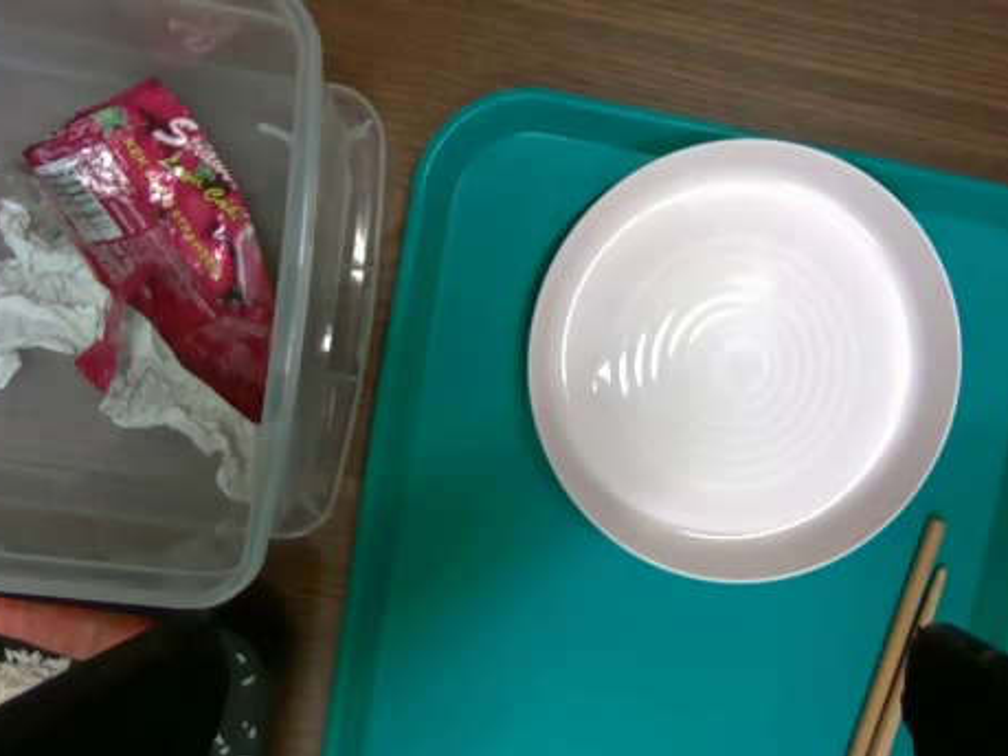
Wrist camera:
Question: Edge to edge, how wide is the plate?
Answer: 18.7 cm.

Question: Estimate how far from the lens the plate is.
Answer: 31.6 cm.

